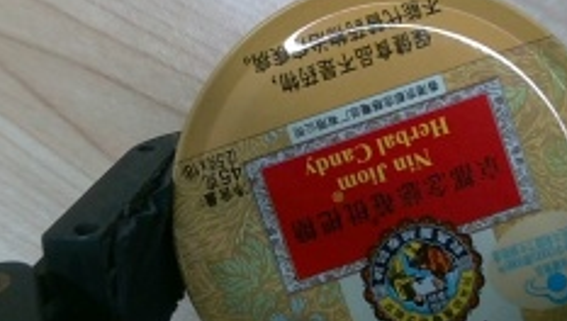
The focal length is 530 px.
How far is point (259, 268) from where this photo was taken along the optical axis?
2.91 inches

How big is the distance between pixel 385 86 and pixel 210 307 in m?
0.04

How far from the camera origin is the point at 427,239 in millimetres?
71

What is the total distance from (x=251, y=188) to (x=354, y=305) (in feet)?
0.07

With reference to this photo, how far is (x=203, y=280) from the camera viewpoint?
7.6 cm

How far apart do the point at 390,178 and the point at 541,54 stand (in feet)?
0.09

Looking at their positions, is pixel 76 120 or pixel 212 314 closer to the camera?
pixel 212 314

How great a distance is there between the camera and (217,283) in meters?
0.07

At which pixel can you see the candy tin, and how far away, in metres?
(397, 203), 0.071 metres

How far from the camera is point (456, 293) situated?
0.07m

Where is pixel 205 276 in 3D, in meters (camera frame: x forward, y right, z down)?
(0.076, -0.010, 0.016)

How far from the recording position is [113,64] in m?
0.12

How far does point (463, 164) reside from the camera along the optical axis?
7.0 centimetres

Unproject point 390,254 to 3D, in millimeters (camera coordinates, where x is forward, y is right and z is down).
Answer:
(71, 15, 13)

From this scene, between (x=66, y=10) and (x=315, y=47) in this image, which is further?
(x=66, y=10)

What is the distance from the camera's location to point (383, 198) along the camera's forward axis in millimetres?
71

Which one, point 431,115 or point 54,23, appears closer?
point 431,115
